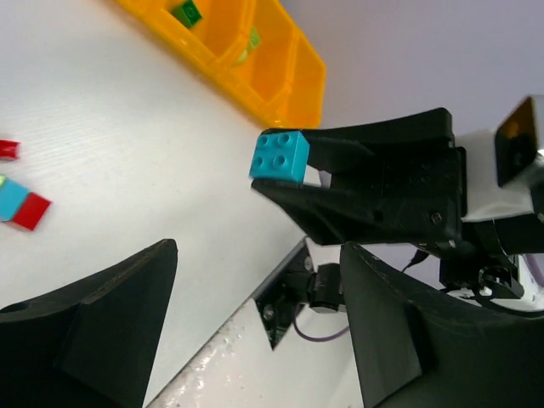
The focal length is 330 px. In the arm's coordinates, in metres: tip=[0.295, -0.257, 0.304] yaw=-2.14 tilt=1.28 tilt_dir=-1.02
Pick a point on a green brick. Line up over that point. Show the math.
Green brick: at (185, 13)
Spot straight below the gripper: (16, 251)
Error right in the picture: about 0.148 m
Error up in the picture: about 0.330 m
Picture right, in the arm's axes = (cos(yaw), sin(yaw)) = (cos(-2.14), sin(-2.14)) = (-0.539, -0.842)
Picture up, in the arm's axes = (-sin(yaw), cos(yaw)) = (0.842, -0.539)
Move = error right * picture right + error up * picture up = 0.148 * (-0.539, -0.842) + 0.330 * (0.842, -0.539) = (0.198, -0.302) m
Target = tip + move = (0.295, -0.257) + (0.198, -0.302) = (0.493, -0.559) m
Distance to move = sqrt(0.198^2 + (-0.302)^2) = 0.361 m
Lined up to begin with (within 0.02 m)? 0.361 >= 0.02, so no
